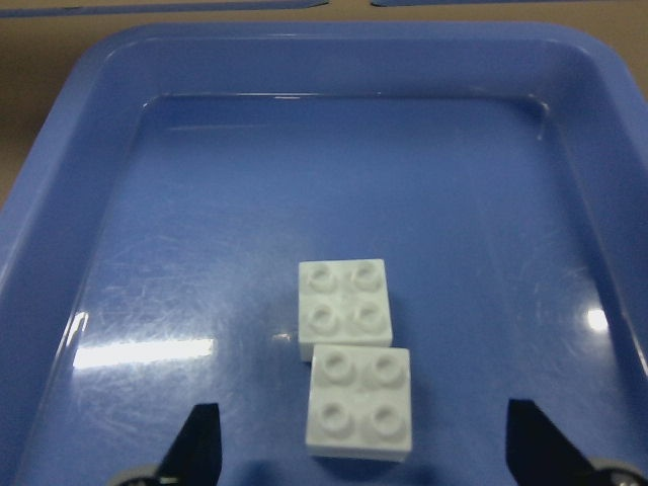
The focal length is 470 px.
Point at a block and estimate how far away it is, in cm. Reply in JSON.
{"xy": [358, 399], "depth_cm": 15.0}
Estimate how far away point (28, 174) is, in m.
0.188
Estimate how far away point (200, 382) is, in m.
0.171
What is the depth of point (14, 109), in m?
0.258
